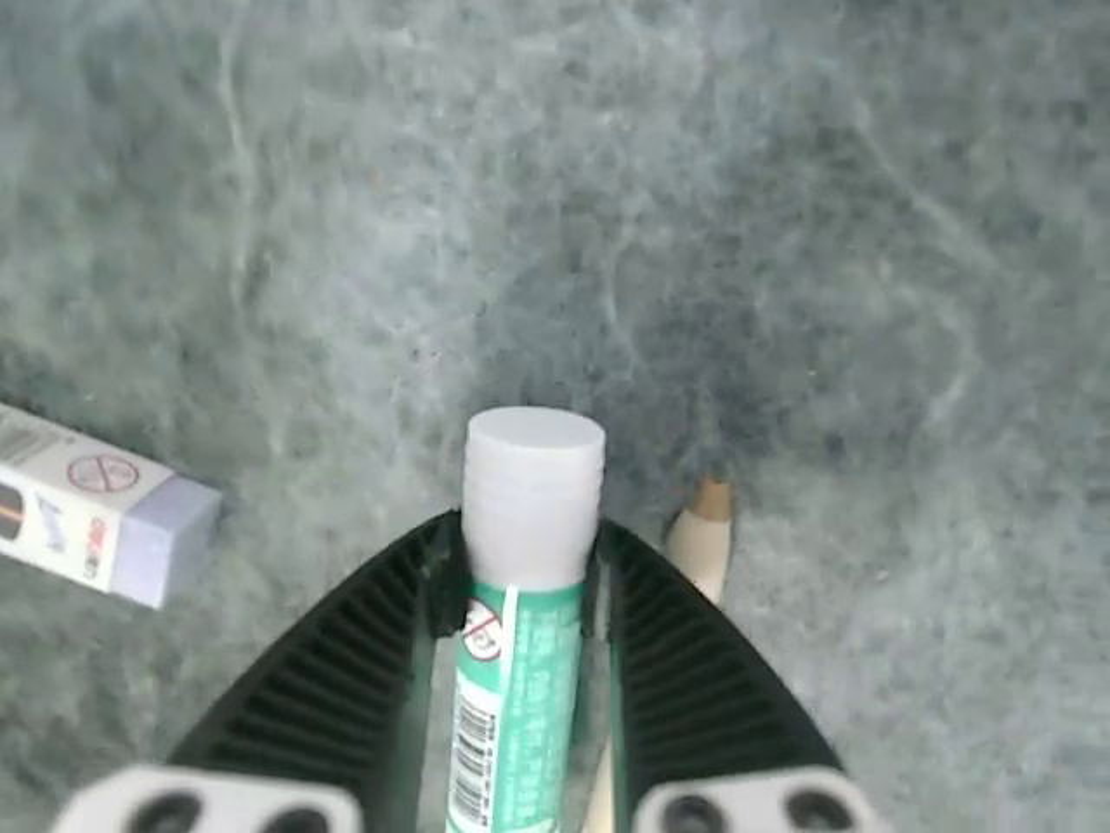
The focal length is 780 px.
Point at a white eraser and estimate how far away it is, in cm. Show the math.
Location: (96, 518)
Endpoints: (64, 576), (113, 446)
Size in the image = √((113 − 64)² + (576 − 446)²) = 139 px
True size ≈ 2.2 cm
Distance from the camera = focal length × true size ÷ size in the image = 780 × 2.2 ÷ 139 = 12.3 cm
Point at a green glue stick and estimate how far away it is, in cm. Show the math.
Location: (535, 469)
Endpoints: (467, 618), (580, 626)
Size in the image = √((580 − 467)² + (626 − 618)²) = 113 px
True size ≈ 1.7 cm
Distance from the camera = focal length × true size ÷ size in the image = 780 × 1.7 ÷ 113 = 11.7 cm
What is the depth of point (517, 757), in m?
0.122
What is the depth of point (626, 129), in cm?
11.2
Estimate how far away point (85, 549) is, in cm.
12.2
